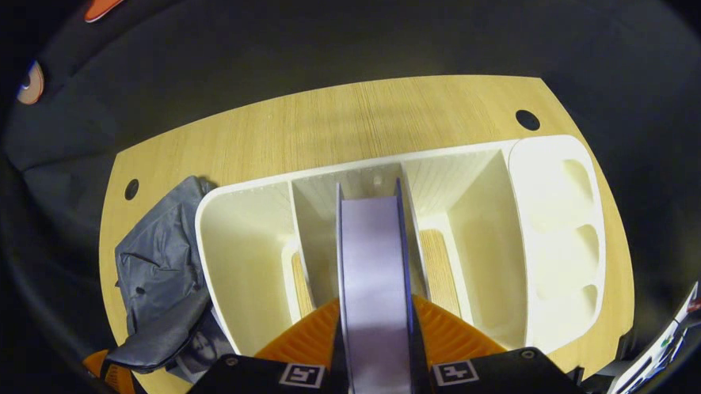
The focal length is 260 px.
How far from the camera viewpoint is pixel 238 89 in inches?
14.66

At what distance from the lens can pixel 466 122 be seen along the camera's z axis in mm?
383

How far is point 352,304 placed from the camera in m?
0.12

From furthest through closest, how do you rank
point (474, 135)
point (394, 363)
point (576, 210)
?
1. point (474, 135)
2. point (576, 210)
3. point (394, 363)

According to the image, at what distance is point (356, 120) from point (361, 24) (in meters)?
0.18

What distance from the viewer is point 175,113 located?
38.0cm

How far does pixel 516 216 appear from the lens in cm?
15.1

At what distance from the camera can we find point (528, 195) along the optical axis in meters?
0.14

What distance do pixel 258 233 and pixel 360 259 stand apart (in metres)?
0.17

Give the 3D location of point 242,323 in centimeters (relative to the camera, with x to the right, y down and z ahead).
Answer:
(-9.9, 12.8, 18.7)

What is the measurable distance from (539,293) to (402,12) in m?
0.38

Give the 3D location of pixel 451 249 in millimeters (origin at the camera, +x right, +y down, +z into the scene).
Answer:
(126, 76, 297)

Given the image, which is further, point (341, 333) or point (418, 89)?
point (418, 89)

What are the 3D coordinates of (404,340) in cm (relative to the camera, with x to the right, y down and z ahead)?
(2.5, 8.1, 10.5)

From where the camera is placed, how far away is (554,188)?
5.64 inches

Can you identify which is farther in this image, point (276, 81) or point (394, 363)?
point (276, 81)

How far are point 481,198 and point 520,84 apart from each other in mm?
428

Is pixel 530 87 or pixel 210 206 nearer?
pixel 210 206

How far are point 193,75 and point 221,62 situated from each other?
0.182 ft

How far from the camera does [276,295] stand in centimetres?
27.7

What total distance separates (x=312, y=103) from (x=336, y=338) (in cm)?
42.5

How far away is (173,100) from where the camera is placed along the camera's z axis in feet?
1.11

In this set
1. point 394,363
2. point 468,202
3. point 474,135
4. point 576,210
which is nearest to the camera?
point 394,363
